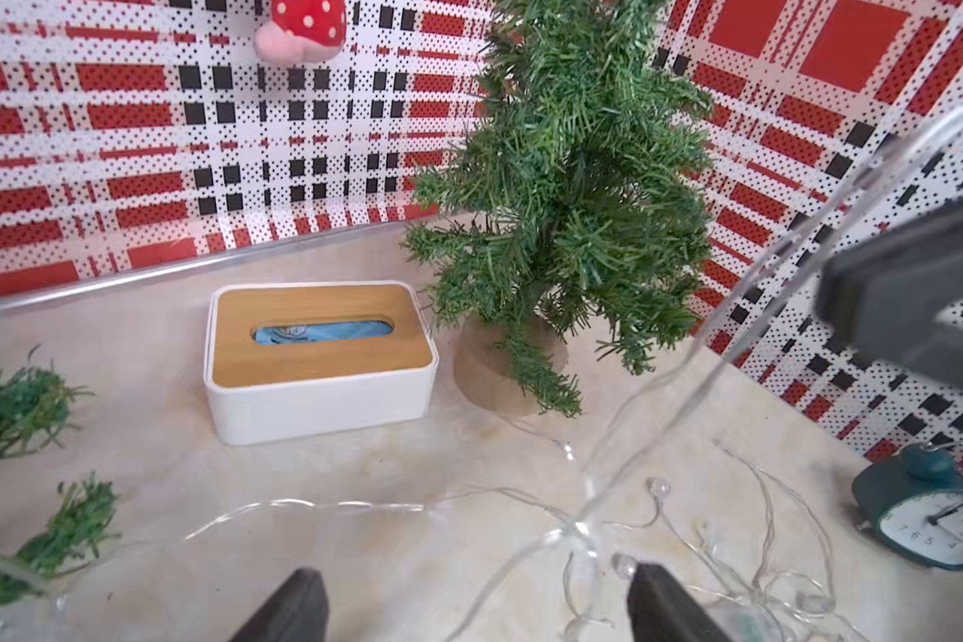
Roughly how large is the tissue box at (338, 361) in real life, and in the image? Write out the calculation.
True size ≈ 18.0 cm
Edge pixels: (204, 366), (438, 359)
Size in the image = √((438 − 204)² + (366 − 359)²) = 234 px
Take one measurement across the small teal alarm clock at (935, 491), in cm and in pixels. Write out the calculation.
True size ≈ 9.4 cm
Edge pixels: (904, 556), (953, 457)
Size in the image = √((953 − 904)² + (556 − 457)²) = 110 px
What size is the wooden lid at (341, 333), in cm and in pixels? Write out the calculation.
True size ≈ 16.9 cm
Edge pixels: (214, 338), (422, 330)
Size in the image = √((422 − 214)² + (338 − 330)²) = 208 px
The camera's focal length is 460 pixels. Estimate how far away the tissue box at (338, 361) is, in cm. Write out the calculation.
Distance = focal length × true size / size in the image = 460 × 18.0 / 234 = 35.4 cm
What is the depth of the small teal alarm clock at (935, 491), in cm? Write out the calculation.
Distance = focal length × true size / size in the image = 460 × 9.4 / 110 = 39.3 cm
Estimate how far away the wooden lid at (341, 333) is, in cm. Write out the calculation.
Distance = focal length × true size / size in the image = 460 × 16.9 / 208 = 37.4 cm
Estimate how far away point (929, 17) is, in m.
0.441
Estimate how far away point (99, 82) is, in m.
0.413
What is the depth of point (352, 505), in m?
0.351
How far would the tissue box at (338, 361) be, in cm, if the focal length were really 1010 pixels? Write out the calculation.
Distance = focal length × true size / size in the image = 1010 × 18.0 / 234 = 77.7 cm
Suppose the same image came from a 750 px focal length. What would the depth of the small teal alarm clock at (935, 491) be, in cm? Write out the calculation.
Distance = focal length × true size / size in the image = 750 × 9.4 / 110 = 64.1 cm
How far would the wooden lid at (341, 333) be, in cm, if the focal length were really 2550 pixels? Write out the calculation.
Distance = focal length × true size / size in the image = 2550 × 16.9 / 208 = 207.2 cm
